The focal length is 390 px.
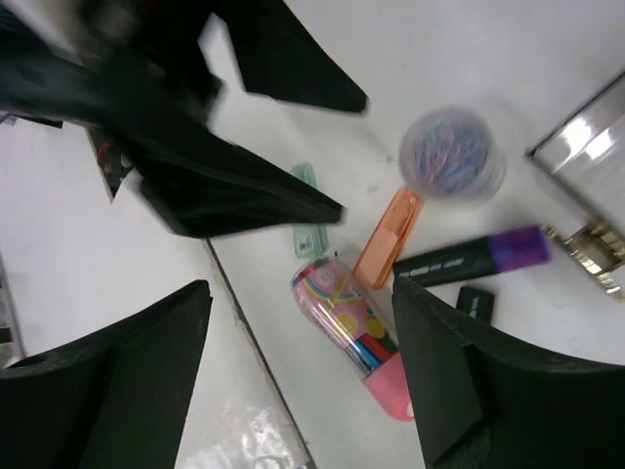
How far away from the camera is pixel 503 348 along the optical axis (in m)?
0.079

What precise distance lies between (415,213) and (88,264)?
498 mm

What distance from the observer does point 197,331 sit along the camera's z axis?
0.434 feet

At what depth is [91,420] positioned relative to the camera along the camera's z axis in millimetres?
71

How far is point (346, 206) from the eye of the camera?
1.104ft

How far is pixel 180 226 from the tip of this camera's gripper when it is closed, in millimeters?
74

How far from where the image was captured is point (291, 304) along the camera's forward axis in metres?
0.364

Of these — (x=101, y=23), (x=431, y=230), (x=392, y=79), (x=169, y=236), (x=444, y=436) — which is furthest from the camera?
(x=169, y=236)

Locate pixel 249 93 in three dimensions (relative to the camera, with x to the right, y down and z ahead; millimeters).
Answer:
(-40, -88, 234)

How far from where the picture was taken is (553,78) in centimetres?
25.5

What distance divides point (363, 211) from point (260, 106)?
0.165 metres

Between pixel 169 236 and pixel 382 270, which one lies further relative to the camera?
pixel 169 236

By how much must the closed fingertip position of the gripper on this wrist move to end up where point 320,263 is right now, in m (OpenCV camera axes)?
(0.010, 0.001, 0.157)

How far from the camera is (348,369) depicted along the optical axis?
328 mm

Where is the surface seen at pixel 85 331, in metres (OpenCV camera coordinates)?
(-0.338, 0.139, 0.563)

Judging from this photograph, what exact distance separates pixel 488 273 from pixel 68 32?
25.8 centimetres

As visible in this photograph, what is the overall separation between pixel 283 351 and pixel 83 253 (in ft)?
1.290

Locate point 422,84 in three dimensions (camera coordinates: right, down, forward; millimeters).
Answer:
(86, -121, 304)

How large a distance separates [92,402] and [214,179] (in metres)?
0.112

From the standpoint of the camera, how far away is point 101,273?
0.548 meters

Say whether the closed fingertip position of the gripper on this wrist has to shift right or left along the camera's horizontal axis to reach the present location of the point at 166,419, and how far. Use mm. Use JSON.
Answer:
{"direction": "left", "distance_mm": 35}

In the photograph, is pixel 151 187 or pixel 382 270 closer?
pixel 151 187

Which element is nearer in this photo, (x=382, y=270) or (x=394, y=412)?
(x=394, y=412)

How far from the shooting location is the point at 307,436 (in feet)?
1.137

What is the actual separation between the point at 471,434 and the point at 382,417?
0.257 metres

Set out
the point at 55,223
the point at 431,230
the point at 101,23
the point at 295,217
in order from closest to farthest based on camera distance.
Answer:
the point at 101,23, the point at 295,217, the point at 431,230, the point at 55,223

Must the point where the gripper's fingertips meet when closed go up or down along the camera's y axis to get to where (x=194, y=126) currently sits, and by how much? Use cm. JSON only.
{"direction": "up", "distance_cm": 6.0}
